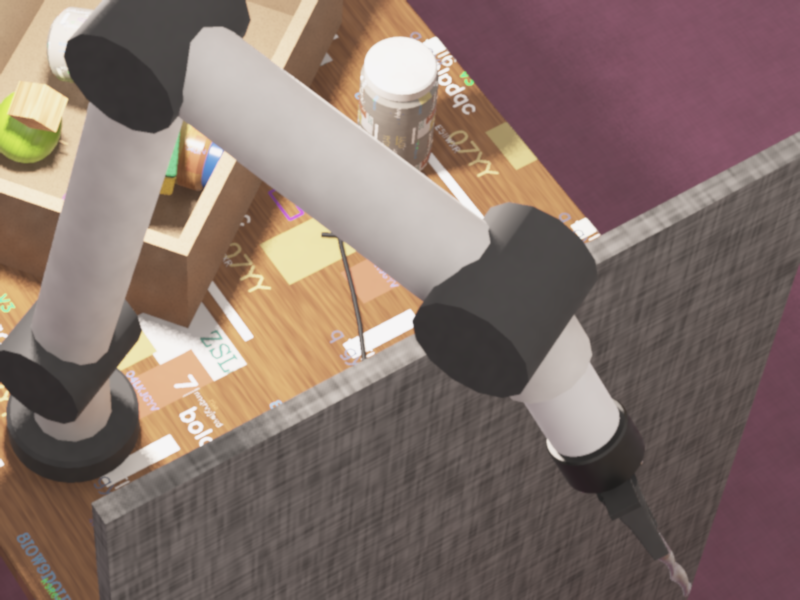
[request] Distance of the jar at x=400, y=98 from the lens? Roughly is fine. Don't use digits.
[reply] eight feet
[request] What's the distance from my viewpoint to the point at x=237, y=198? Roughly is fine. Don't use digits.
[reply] eight feet
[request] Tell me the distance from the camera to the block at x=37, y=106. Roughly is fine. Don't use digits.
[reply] eight feet
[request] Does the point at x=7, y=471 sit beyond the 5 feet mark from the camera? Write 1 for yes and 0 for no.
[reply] 1
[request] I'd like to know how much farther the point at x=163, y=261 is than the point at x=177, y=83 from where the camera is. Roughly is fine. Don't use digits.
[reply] two feet
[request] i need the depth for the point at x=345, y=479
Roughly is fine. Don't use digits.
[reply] seven feet
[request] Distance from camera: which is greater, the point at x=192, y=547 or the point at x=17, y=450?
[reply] the point at x=17, y=450
